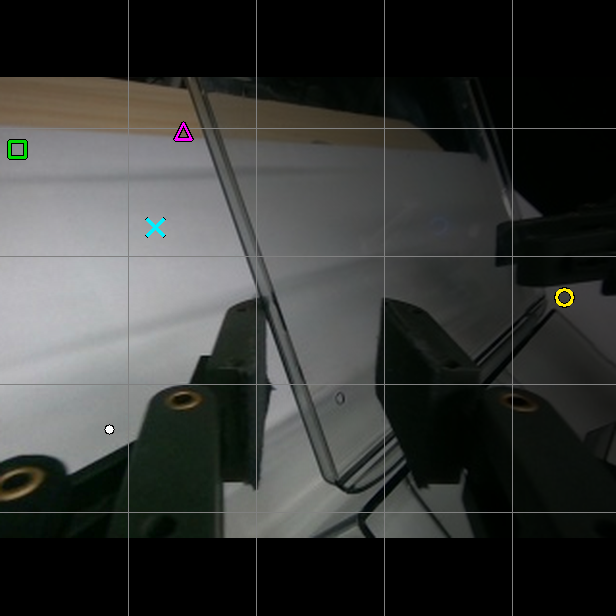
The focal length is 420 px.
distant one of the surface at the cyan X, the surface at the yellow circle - the surface at the yellow circle
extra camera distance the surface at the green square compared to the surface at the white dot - 5 cm
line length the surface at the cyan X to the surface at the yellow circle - 34 cm
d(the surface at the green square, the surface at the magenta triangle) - 13 cm
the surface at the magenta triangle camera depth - 29 cm
